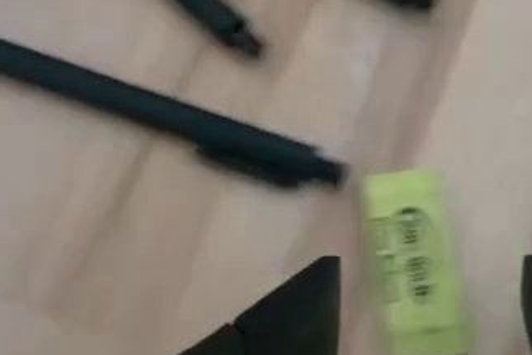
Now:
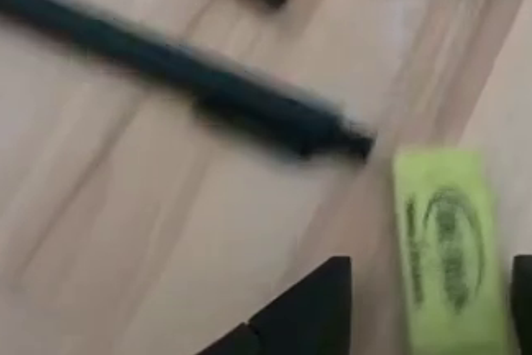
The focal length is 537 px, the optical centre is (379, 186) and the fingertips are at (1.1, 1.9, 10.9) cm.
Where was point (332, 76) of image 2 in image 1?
[308, 113]
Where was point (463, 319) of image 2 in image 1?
[428, 308]
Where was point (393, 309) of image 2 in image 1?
[369, 303]
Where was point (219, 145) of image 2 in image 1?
[218, 183]
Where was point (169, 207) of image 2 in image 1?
[183, 238]
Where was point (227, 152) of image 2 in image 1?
[225, 188]
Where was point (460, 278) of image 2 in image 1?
[424, 275]
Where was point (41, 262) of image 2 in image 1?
[80, 288]
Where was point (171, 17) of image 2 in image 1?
[166, 72]
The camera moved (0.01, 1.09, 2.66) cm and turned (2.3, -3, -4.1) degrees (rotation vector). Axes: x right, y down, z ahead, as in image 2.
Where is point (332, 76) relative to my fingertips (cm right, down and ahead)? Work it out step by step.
In image 1: (308, 113)
Lens distortion: small
Corrected for the turn = (308, 113) rotated by (-2.3, 3, 4.1) degrees = (341, 131)
Shift in y = 131 - 76 = 55 px
Pixels from centre = 131 - 186 = -55 px
Depth = (focal length * move down - pixels from centre * move ahead) / shift = (537 * 1.09 - (-55) * 2.66) / 55 = (585.33 - (-146.3)) / 55 = 731.63 / 55 = 13.3 cm
Right of the camera = (x - centre x) * depth / focal length = (332 - 379) * 13.3 / 537 = -1.2 cm
Down from the camera = (y - centre y) * depth / focal length = (76 - 186) * 13.3 / 537 = -2.7 cm
Offset = (right, down, depth) - fingertips = (-1.2, -2.7, 13.3) - (1.1, 1.9, 10.9) = (-2.3, -4.6, 2.4) cm
Is that point where the fingertips would close? no
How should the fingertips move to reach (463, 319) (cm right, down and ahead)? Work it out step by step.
In image 1: (428, 308)
Lens distortion: small
Corrected for the turn = (428, 308) rotated by (-2.3, 3, 4.1) degrees = (447, 336)
Shift in y = 336 - 319 = 17 px
Pixels from centre = 336 - 186 = 150 px
Depth = (focal length * move down - pixels from centre * move ahead) / shift = (537 * 1.09 - 150 * 2.66) / 17 = (585.33 - 399) / 17 = 186.33 / 17 = 11.0 cm
Right of the camera = (x - centre x) * depth / focal length = (463 - 379) * 11.0 / 537 = 1.7 cm
Down from the camera = (y - centre y) * depth / focal length = (319 - 186) * 11.0 / 537 = 2.7 cm
Offset = (right, down, depth) - fingertips = (1.7, 2.7, 11.0) - (1.1, 1.9, 10.9) = (0.6, 0.8, 0.1) cm
Is that point where the fingertips would close? yes
